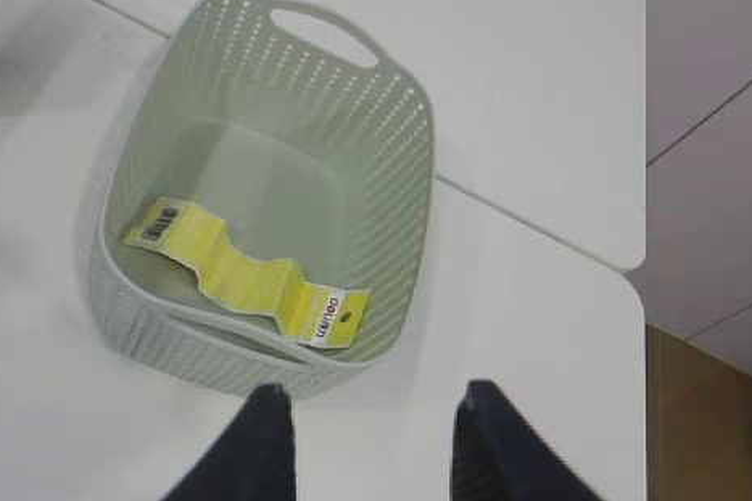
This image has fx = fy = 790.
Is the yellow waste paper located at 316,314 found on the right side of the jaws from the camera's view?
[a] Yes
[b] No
[b] No
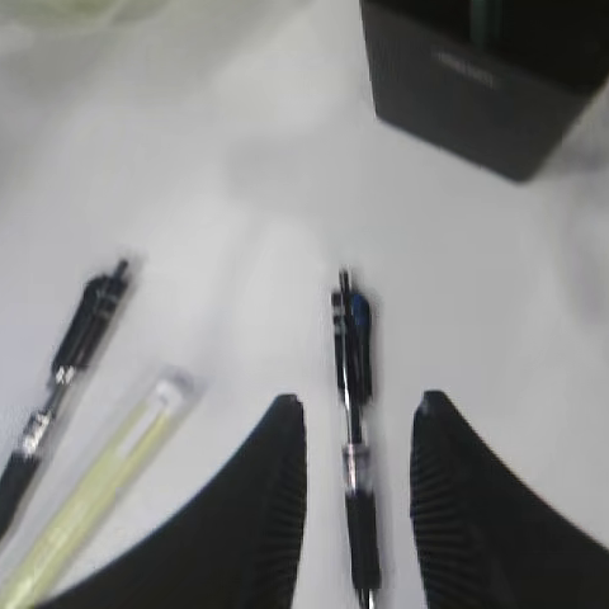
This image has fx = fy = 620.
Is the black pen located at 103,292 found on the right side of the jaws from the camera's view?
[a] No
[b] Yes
[a] No
